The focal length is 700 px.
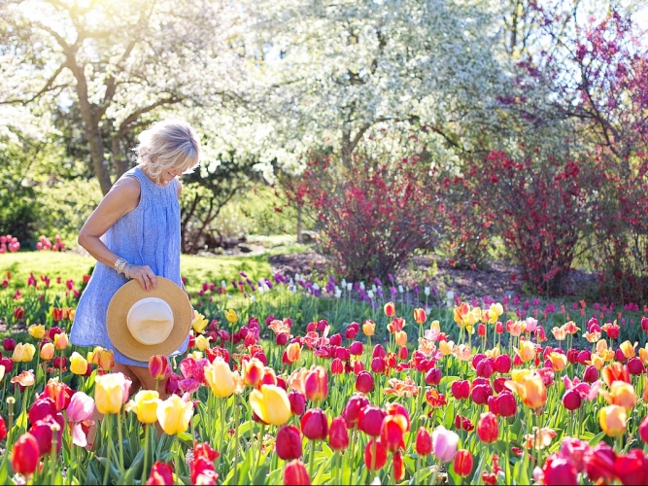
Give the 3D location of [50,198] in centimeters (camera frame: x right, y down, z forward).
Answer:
(-634, -102, 1620)

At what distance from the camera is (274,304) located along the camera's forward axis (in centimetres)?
607

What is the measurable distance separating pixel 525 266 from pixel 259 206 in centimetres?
1374

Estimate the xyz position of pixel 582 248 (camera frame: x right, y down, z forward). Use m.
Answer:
(3.01, 0.06, 8.06)

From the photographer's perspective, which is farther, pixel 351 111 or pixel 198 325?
pixel 351 111

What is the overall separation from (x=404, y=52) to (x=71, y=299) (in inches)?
339

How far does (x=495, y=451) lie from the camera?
2.26m

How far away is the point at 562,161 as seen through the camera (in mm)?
8163

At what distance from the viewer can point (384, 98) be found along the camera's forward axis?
39.5 feet

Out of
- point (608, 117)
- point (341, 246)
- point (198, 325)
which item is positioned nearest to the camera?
point (198, 325)

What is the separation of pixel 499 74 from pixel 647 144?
4.20 meters

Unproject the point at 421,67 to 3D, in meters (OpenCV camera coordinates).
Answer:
(1.69, -3.06, 12.12)

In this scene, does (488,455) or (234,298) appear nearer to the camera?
(488,455)

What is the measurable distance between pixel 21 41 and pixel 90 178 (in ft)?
27.0

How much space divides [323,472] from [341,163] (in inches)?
267

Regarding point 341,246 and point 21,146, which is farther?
point 21,146

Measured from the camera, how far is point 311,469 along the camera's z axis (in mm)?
1794

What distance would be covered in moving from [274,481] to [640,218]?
228 inches

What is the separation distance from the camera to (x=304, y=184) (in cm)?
854

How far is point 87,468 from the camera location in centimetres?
210

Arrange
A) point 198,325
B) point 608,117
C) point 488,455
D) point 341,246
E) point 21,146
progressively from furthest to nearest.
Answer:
point 21,146 > point 608,117 > point 341,246 > point 198,325 > point 488,455

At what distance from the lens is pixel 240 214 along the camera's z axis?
18.0 meters

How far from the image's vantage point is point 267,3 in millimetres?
13377
